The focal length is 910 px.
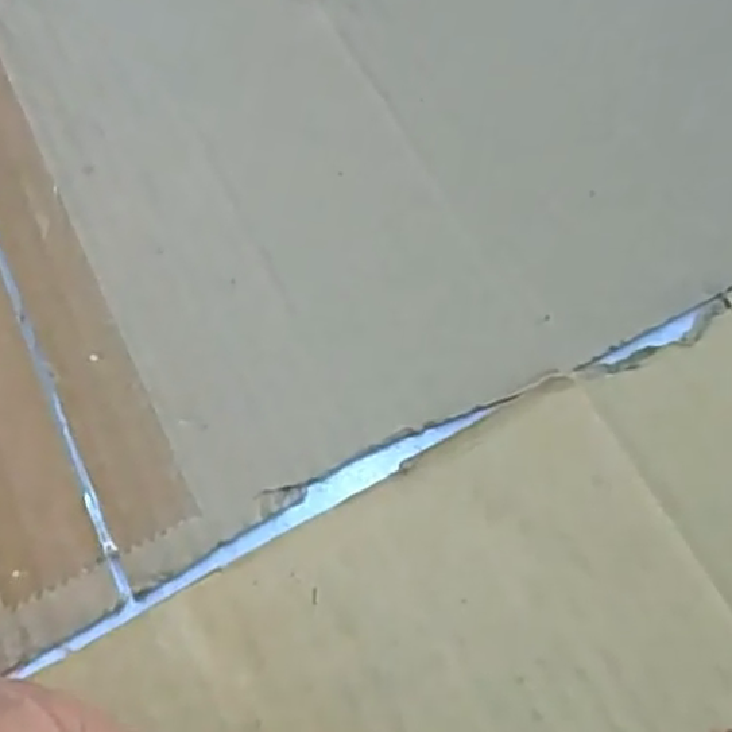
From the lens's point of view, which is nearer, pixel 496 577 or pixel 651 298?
pixel 496 577

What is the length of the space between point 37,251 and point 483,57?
0.131 m

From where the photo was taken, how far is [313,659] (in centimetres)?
20.0

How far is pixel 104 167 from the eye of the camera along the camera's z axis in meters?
0.236

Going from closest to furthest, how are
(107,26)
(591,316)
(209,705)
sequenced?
(209,705) < (591,316) < (107,26)

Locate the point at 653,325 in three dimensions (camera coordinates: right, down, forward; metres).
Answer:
(0.071, -0.010, 0.226)

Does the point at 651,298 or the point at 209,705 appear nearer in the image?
the point at 209,705

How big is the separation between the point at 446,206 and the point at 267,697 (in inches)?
4.77

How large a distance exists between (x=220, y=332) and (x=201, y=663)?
0.074 meters

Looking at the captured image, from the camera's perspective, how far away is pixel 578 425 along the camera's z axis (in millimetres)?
217

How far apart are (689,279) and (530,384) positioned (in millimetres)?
50

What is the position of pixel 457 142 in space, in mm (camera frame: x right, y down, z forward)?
(24, -60, 236)

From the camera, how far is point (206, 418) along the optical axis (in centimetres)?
21.6

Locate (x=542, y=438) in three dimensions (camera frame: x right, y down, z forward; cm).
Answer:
(4.1, 1.6, 21.6)

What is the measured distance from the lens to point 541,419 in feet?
0.714

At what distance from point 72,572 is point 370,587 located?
65 mm

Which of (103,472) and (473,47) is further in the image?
(473,47)

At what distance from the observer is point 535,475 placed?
0.214 meters

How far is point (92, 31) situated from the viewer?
25.1 centimetres

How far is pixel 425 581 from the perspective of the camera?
0.205 metres

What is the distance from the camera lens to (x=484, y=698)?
0.197m

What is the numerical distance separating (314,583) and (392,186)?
10.0 cm

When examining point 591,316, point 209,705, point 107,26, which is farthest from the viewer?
point 107,26
